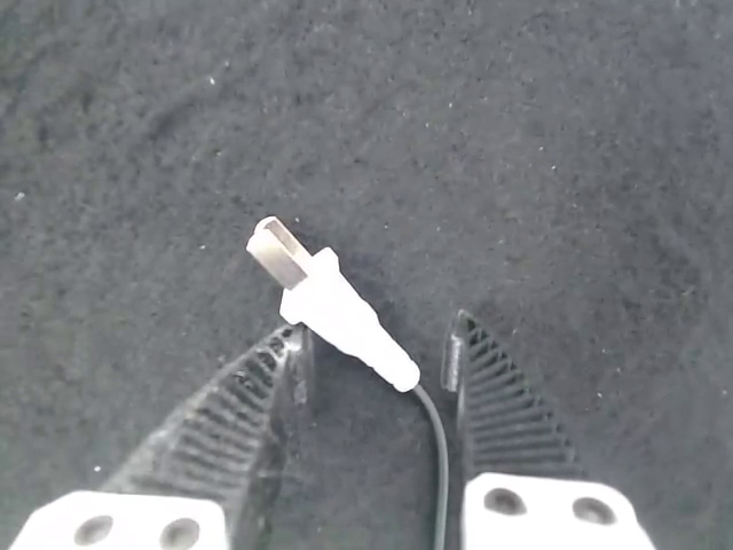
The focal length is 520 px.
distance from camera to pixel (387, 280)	13.2 cm
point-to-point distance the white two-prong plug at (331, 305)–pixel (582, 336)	7.1 cm
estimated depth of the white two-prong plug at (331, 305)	11.4 cm
